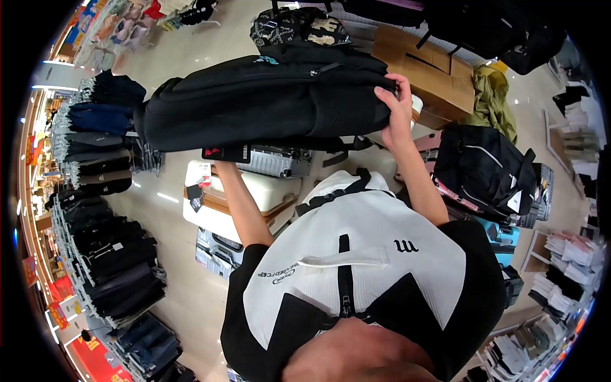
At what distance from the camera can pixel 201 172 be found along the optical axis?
0.815m

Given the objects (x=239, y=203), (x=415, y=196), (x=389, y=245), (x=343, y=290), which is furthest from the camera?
(x=239, y=203)

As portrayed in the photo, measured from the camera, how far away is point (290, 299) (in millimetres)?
199

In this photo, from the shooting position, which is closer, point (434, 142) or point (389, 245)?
point (389, 245)

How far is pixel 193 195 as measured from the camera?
845 millimetres

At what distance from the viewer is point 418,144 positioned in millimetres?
964

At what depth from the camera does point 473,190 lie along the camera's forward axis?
1.778 ft

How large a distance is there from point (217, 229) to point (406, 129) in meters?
0.911

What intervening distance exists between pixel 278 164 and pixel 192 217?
1.760 ft

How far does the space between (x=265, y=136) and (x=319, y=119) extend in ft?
0.266

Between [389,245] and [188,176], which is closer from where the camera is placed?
[389,245]

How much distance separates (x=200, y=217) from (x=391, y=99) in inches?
37.93

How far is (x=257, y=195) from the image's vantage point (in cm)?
76.4

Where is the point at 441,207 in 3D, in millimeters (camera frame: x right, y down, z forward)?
(270, 26, 349)

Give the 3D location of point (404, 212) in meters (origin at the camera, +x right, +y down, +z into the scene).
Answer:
(0.172, 0.031, 0.340)

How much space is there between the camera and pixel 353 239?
279 mm

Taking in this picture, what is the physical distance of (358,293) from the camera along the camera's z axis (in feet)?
0.618

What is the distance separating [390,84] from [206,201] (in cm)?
87.9

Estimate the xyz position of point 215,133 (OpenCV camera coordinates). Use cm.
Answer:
(-14.1, -9.0, 24.8)

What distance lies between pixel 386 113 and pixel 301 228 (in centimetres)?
26.1

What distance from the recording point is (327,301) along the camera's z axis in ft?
0.632

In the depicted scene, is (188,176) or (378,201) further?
(188,176)

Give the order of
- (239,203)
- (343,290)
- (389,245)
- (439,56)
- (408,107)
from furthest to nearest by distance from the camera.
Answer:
(439,56) → (239,203) → (408,107) → (389,245) → (343,290)
